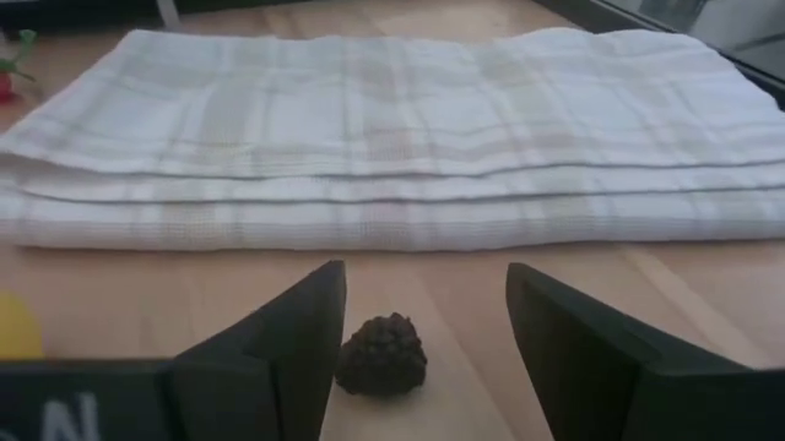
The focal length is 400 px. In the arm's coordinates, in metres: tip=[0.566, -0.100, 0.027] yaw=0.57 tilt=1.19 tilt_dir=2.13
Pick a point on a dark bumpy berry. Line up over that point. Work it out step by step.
Dark bumpy berry: at (382, 355)
Spot straight below the gripper: (420, 342)
Gap right in the picture ≈ -0.012 m
Gap up in the picture ≈ -0.014 m
Picture right, in the arm's axes = (cos(yaw), sin(yaw)) = (cos(0.57), sin(0.57)) = (0.842, 0.540)
Picture up, in the arm's axes = (-sin(yaw), cos(yaw)) = (-0.540, 0.842)
Move = gap right × picture right + gap up × picture up = -0.012 × (0.842, 0.540) + (-0.014) × (-0.540, 0.842) = (-0.003, -0.018) m
Target = tip + move = (0.566, -0.100) + (-0.003, -0.018) = (0.563, -0.118) m
Length of the move = √((-0.003)² + (-0.018)²) = 0.018 m
Lined up before the move (within 0.02 m)? 0.018 < 0.02, so yes
